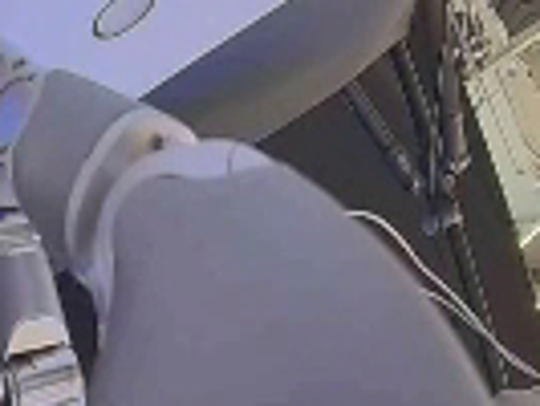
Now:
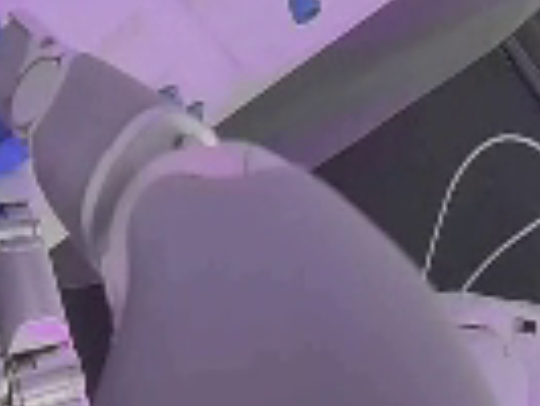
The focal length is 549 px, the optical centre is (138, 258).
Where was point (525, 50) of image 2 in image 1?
[368, 95]
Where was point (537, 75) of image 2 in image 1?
[379, 121]
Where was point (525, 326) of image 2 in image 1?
out of view
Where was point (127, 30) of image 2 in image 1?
out of view
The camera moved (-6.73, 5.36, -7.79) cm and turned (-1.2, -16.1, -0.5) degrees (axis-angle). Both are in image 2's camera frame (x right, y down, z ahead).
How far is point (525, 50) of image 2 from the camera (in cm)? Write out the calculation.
In image 1: (368, 95)
Lens distortion: too large to triangulate
Depth by eye ≈ 63.6 cm
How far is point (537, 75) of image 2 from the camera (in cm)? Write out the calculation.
In image 1: (379, 121)
Lens distortion: too large to triangulate
Depth by eye ≈ 62.4 cm
